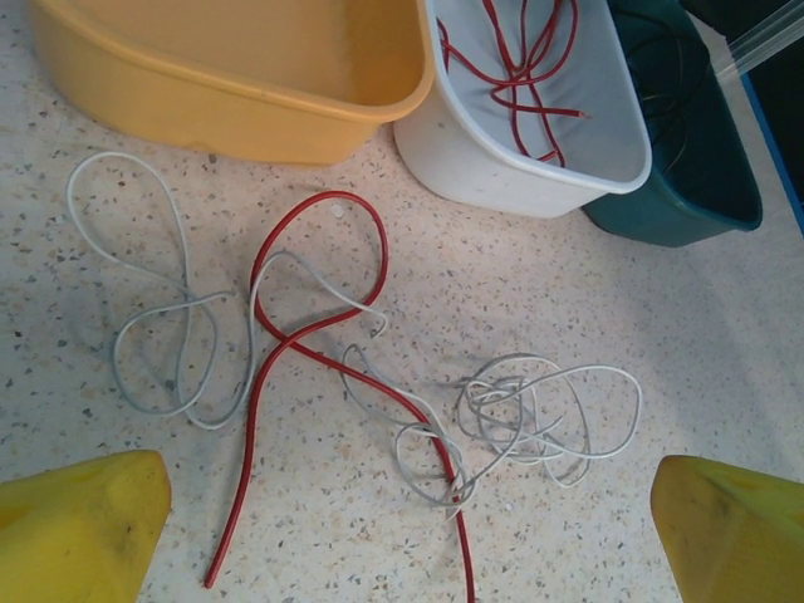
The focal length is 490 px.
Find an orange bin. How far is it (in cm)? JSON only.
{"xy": [180, 63], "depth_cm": 15.7}
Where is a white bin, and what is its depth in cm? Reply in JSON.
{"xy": [456, 145], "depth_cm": 24.2}
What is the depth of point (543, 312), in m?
0.309
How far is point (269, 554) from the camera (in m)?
0.183
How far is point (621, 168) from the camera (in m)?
0.305
